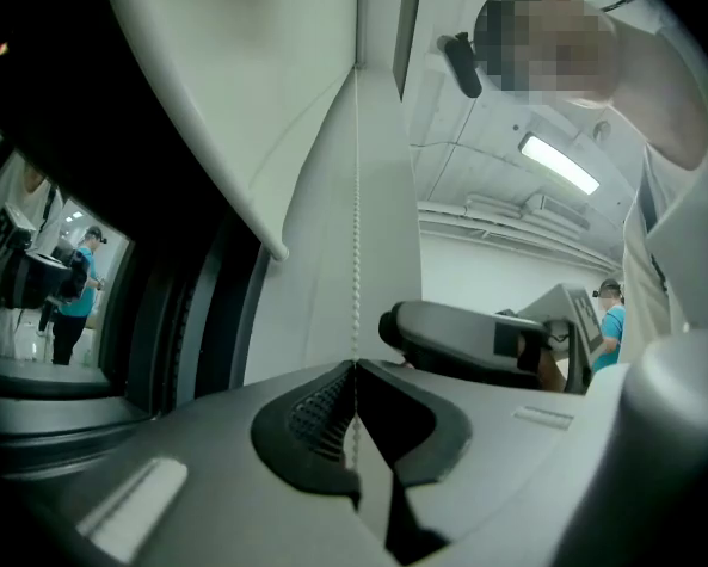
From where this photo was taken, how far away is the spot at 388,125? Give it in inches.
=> About 14.4 inches.
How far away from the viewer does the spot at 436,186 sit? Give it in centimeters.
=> About 181.3 centimeters.
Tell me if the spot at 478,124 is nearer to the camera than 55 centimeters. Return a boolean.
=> False
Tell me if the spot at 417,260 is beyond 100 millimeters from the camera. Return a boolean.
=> True
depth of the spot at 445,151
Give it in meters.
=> About 1.357 meters.
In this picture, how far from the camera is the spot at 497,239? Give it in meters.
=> About 2.126 meters.
